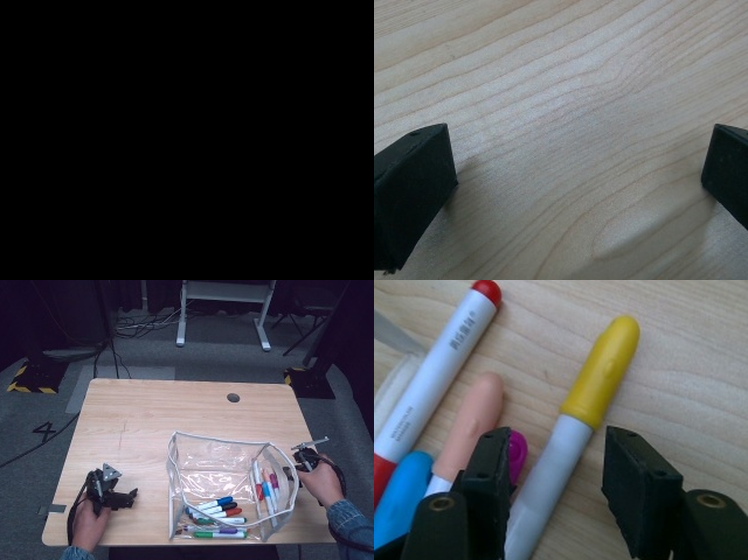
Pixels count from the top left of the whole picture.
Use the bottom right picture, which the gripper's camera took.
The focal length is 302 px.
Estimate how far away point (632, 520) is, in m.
0.077
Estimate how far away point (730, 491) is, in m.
0.114
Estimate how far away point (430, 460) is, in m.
0.125
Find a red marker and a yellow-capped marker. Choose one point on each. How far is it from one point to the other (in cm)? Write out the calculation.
Red marker: at (438, 352), depth: about 12.8 cm
Yellow-capped marker: at (601, 368), depth: about 11.5 cm
Gap in the image plane: about 6.7 cm
Depth gap = 12.8 - 11.5 = 1.3 cm
Total distance = sqrt(gap in the image plane^2 + depth gap^2) = sqrt(6.7^2 + 1.3^2) = 6.8 cm
